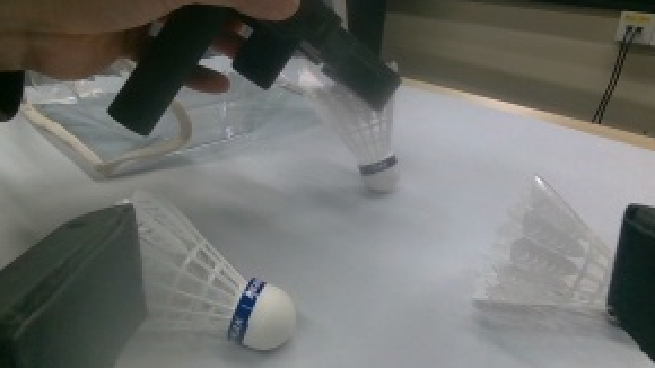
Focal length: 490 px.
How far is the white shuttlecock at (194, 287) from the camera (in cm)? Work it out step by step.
True size ≈ 3.6 cm
Edge pixels: (162, 330), (220, 255)
Size in the image = √((220 - 162)² + (330 - 255)²) = 95 px
Depth = focal length · true size / size in the image = 490 · 3.6 / 95 = 18.6 cm
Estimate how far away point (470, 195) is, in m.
0.327
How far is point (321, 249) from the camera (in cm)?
26.7
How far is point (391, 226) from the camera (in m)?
0.289
